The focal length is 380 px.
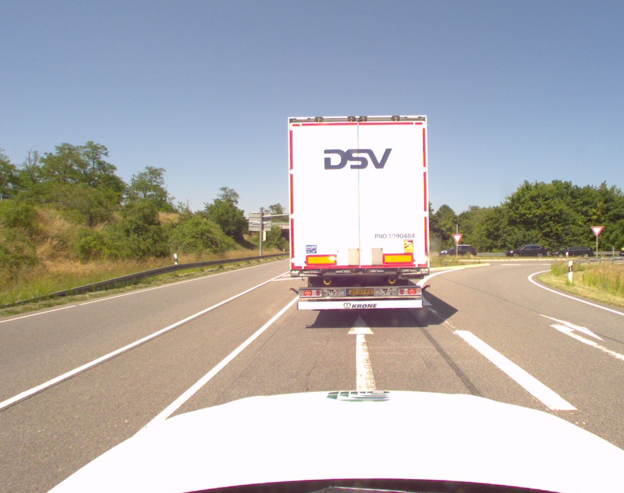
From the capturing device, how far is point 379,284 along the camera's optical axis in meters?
9.50

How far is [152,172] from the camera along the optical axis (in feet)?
272

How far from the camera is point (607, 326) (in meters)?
6.56

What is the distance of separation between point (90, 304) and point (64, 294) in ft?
5.27

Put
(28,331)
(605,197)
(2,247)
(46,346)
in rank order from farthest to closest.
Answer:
(605,197) > (2,247) > (28,331) > (46,346)

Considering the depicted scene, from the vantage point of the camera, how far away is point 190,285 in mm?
17342

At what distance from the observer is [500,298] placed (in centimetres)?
1096

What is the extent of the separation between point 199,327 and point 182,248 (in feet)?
94.4

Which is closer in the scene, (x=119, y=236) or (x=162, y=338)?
(x=162, y=338)

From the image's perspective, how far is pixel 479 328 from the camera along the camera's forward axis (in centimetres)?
680

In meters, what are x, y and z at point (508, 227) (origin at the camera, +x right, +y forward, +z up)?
(27.47, 50.32, 2.62)

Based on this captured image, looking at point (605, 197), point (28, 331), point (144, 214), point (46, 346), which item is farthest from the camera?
point (605, 197)

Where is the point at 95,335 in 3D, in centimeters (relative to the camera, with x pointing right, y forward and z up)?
(-385, 744, -159)

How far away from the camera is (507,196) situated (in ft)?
165

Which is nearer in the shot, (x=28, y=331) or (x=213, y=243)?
(x=28, y=331)

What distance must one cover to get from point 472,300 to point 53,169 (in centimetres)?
6453

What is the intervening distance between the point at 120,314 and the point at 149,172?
81.0 m

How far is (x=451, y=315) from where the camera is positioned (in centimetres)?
826

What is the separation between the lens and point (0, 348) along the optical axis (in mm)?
6769

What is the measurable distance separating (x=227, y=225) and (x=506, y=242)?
48.2 meters

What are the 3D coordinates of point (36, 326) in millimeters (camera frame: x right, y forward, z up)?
(-5589, 8600, -1623)

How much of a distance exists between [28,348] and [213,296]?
6.37 metres

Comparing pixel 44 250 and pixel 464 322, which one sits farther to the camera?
pixel 44 250
